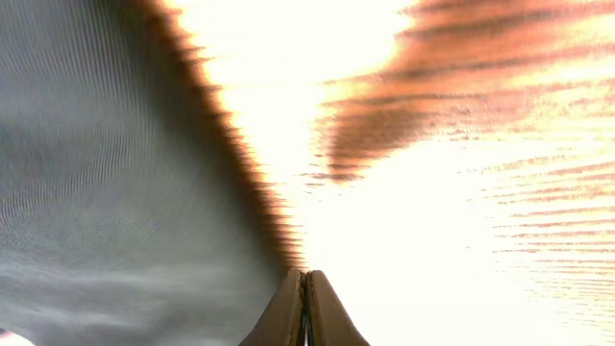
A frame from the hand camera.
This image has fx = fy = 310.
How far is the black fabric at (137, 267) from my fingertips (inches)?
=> Approximately 4.0 in.
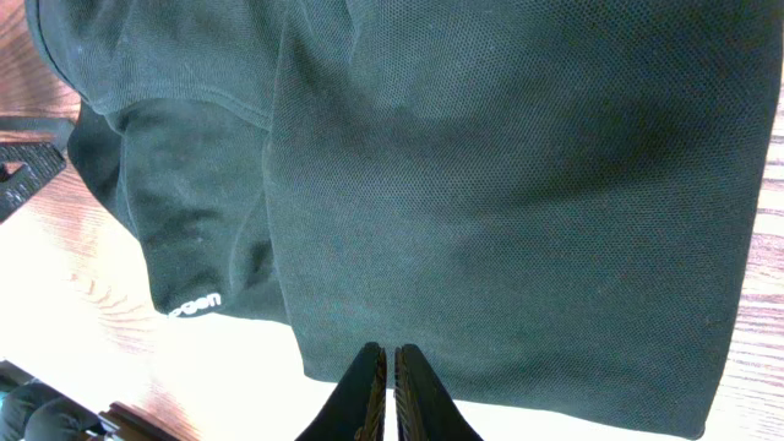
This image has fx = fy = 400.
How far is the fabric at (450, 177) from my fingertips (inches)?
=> Approximately 2.7 in.
